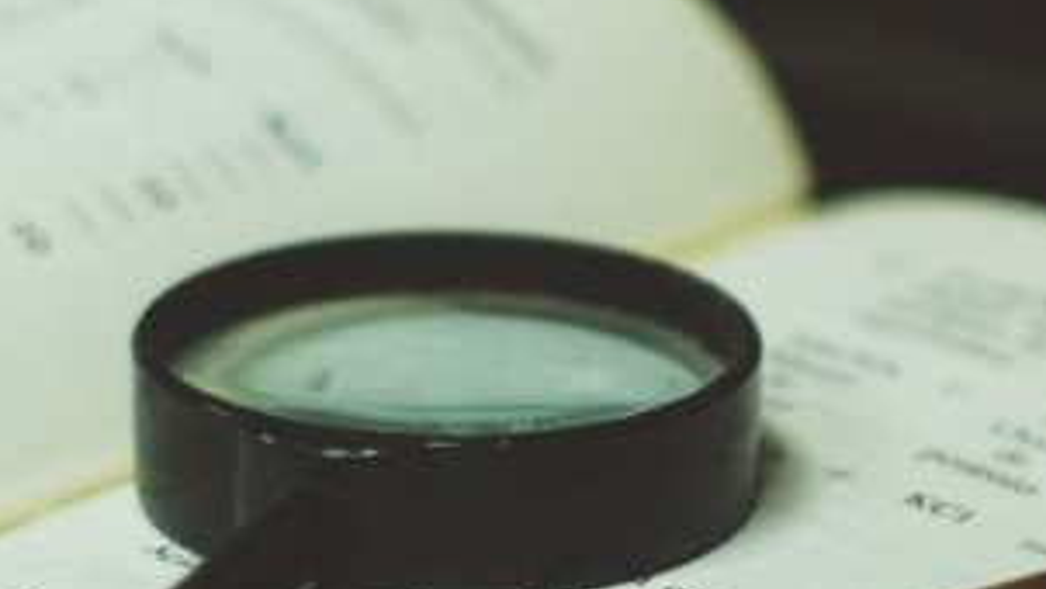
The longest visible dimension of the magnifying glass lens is 55 mm.
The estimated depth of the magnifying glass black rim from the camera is 323 mm.
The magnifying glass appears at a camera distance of 322 mm.
